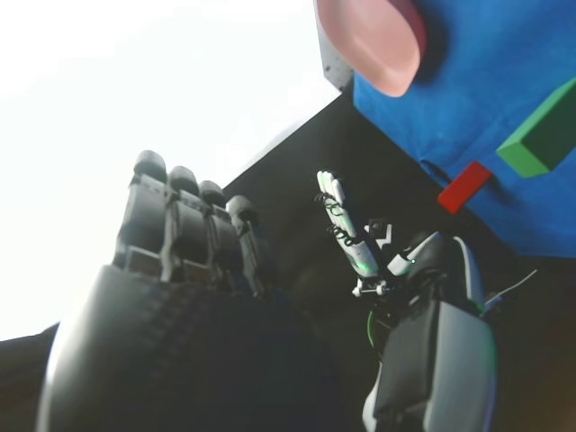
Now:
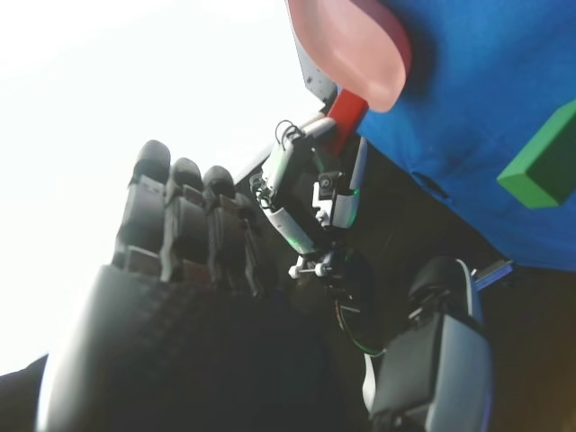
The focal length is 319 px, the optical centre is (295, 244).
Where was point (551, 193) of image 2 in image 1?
[542, 160]
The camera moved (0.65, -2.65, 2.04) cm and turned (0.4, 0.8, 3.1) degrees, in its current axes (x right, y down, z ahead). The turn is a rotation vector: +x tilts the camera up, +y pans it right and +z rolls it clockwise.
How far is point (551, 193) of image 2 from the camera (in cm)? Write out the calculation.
In image 1: (542, 160)
Lens distortion: too large to triangulate
Depth ≈ 13.8 cm
